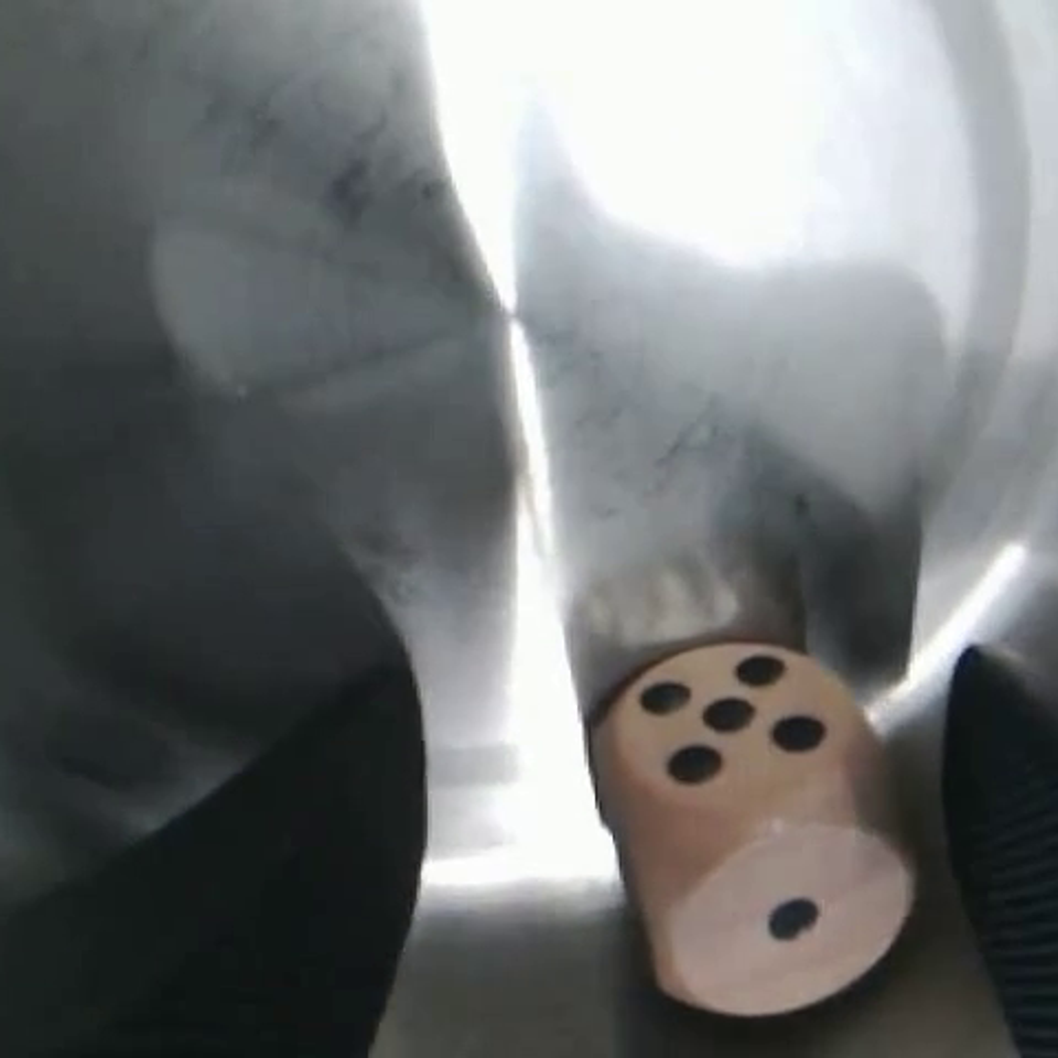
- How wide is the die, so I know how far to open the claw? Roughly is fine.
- 3 cm.
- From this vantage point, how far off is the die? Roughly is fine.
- 11 cm.
